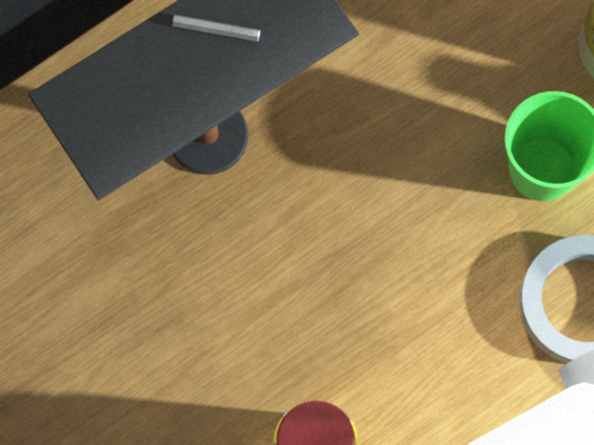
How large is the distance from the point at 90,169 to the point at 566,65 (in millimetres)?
466

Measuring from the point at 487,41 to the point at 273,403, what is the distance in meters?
0.37

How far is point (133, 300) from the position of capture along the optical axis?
5.488 feet

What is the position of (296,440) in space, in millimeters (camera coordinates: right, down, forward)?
(0, 171, 1534)

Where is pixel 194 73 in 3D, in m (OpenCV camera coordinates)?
(-0.078, -0.114, 1.506)

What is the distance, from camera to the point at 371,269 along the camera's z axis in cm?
167.7

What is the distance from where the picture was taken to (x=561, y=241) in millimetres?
1656

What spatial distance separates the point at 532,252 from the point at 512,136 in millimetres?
108

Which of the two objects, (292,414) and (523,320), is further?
(523,320)

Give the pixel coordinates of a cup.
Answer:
(550,144)

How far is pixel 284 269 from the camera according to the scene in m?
1.68

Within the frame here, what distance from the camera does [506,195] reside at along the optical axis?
169.1 centimetres

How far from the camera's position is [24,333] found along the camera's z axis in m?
1.67

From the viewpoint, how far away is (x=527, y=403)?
5.408 ft

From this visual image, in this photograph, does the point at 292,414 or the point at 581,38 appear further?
the point at 581,38

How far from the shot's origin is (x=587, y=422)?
1139 millimetres

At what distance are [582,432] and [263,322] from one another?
568 millimetres

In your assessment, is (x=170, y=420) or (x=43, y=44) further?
(x=43, y=44)
